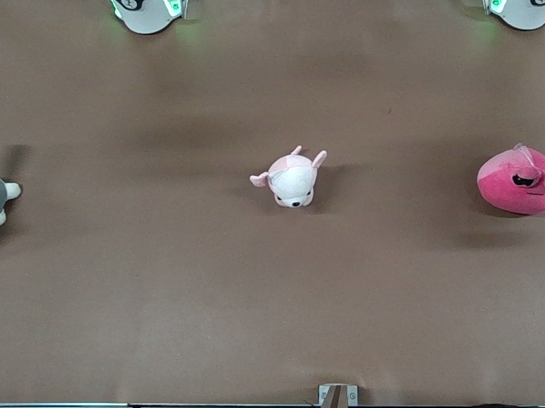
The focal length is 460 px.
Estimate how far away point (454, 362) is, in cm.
98.1
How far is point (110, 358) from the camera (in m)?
0.994
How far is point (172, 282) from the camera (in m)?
1.053
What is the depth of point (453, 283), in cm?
103.8
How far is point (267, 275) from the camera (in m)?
1.055
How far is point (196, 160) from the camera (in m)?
1.161
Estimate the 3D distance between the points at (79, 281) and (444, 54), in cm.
107.0
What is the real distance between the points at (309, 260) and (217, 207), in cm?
25.9
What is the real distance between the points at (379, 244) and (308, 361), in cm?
29.9
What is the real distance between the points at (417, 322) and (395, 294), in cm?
7.5
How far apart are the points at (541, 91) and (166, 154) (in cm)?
97.9
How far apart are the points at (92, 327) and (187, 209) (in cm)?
32.5
